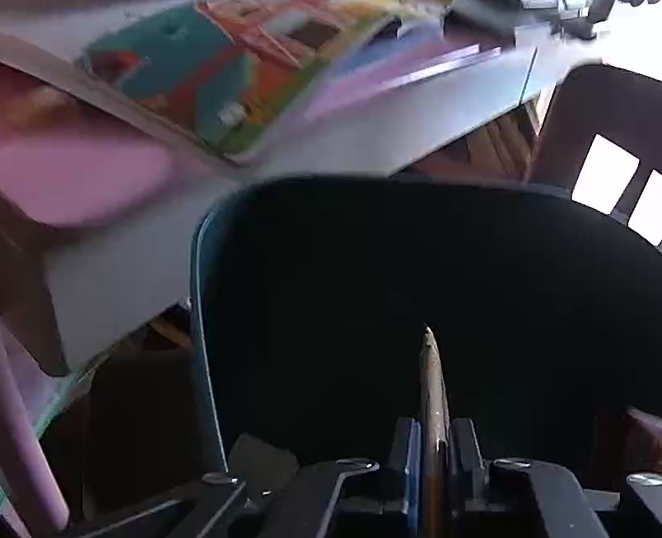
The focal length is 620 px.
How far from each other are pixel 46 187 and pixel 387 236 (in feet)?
0.503

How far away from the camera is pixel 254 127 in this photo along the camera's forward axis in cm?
27.9

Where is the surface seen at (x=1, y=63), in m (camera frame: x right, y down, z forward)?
(-0.179, -0.107, 0.281)

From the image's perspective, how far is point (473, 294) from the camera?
31.2cm

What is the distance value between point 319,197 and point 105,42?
0.484 feet

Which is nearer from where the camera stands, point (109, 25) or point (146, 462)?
point (109, 25)

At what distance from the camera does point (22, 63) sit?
0.278 metres

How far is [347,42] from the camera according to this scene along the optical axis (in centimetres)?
32.4

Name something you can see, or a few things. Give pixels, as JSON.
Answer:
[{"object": "flat beige snack-bar wrapper", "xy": [432, 395]}]

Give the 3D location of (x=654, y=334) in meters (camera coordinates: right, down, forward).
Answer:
(0.158, 0.033, 0.273)

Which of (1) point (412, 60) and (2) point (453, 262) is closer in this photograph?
(2) point (453, 262)

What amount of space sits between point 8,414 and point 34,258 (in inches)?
5.94

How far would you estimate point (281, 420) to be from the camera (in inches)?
12.43

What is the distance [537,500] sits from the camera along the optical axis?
82mm

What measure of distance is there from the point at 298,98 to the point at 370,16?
0.333ft

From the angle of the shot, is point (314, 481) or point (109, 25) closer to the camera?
point (314, 481)

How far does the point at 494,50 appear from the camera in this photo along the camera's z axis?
1.610ft

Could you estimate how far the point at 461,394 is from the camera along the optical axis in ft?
1.112
